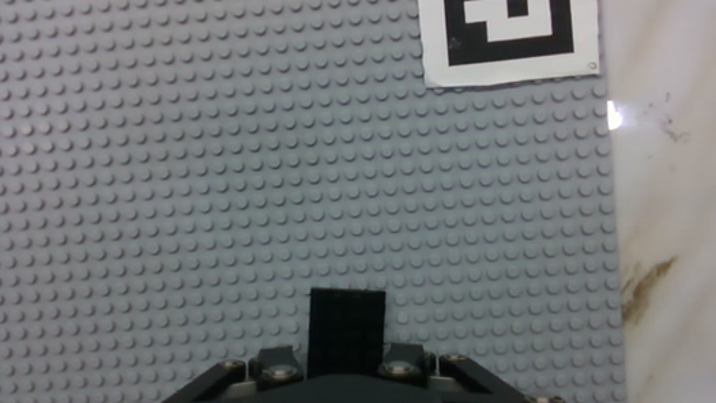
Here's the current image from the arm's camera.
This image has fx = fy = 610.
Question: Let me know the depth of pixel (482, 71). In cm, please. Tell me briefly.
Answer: Pixel (482, 71) is at a depth of 25.1 cm.

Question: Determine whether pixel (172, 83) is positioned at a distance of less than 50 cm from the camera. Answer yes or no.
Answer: Yes

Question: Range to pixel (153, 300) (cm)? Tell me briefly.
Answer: The range from the camera to pixel (153, 300) is 26.7 cm.

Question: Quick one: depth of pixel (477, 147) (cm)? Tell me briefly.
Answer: The distance between the lens and pixel (477, 147) is 25.6 cm.

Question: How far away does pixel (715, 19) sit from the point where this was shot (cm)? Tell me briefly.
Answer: The camera depth at pixel (715, 19) is 24.9 cm.

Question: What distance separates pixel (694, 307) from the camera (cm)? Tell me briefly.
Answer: Along the camera's viewing axis, pixel (694, 307) is 26.2 cm out.

